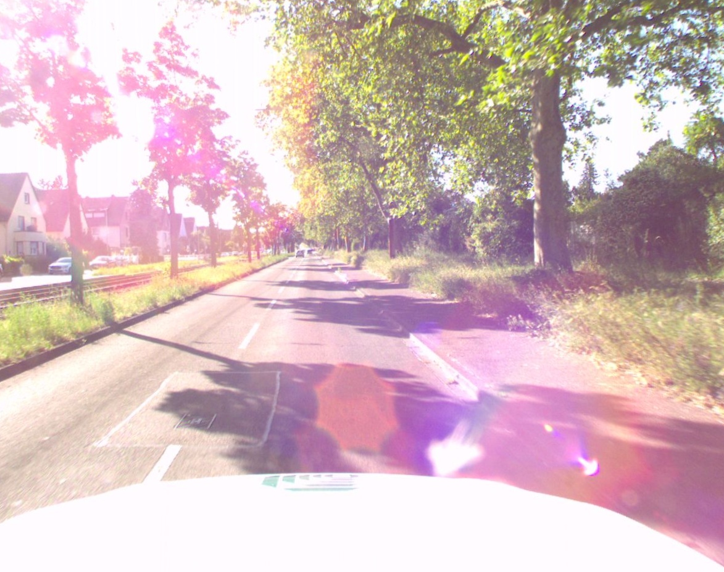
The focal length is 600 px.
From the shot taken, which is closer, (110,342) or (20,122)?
(110,342)

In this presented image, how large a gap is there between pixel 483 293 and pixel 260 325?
14.9 feet

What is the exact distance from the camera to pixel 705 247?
1846cm

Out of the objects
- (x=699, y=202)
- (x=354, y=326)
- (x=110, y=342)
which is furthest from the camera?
(x=699, y=202)

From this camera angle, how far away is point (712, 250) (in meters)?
16.1

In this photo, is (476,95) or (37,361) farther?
(37,361)

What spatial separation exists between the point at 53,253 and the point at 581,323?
6211 centimetres

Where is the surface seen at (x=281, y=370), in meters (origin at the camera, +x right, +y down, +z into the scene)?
(-1.04, 1.02, 7.42)

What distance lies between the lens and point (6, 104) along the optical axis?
1122cm

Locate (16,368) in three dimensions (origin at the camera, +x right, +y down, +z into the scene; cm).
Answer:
(-453, 106, 746)

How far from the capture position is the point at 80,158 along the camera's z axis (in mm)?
12626

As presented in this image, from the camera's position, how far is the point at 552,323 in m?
9.39

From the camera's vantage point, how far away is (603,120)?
56.6ft

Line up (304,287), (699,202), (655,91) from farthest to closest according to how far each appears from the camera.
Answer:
(304,287) → (699,202) → (655,91)

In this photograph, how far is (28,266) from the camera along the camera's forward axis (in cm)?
4873

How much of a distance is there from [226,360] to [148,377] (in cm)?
129

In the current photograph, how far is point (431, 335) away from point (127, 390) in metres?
4.99

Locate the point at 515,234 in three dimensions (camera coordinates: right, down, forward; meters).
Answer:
(7.58, -2.65, 31.29)

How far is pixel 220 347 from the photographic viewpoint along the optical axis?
364 inches

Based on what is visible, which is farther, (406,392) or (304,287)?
(304,287)

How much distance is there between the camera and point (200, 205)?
32.1 m

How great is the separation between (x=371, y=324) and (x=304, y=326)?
1.40 m

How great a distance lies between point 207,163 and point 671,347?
61.8ft
